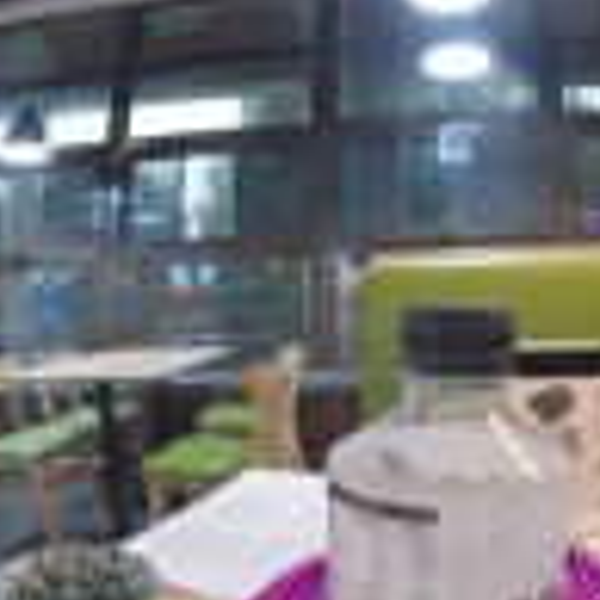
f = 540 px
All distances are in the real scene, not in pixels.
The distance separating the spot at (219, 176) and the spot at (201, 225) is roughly 1 foot.
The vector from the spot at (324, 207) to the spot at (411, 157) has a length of 2 feet.
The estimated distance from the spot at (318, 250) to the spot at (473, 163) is 3 feet.
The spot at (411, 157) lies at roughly 9 feet from the camera.
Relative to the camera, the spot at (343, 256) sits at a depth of 10 feet.
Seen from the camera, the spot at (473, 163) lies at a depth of 9 feet.
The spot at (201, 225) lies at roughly 11 feet from the camera.
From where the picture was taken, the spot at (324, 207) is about 10 feet away.
